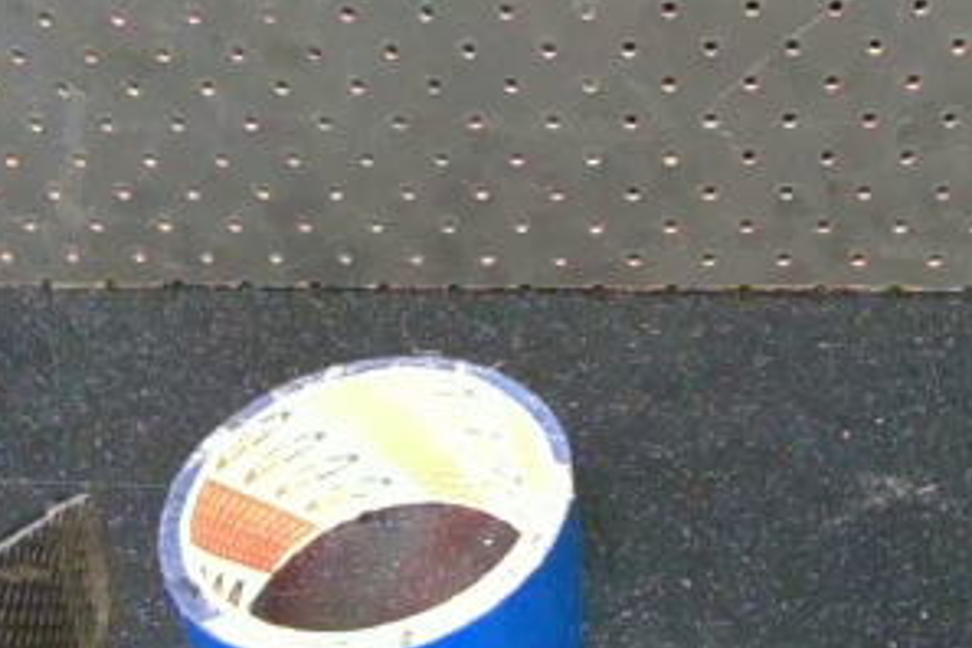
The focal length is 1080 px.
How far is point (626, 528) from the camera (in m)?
0.287
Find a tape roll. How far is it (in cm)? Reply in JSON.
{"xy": [371, 512], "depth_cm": 29.8}
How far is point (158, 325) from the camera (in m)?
0.374
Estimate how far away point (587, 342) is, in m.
0.356
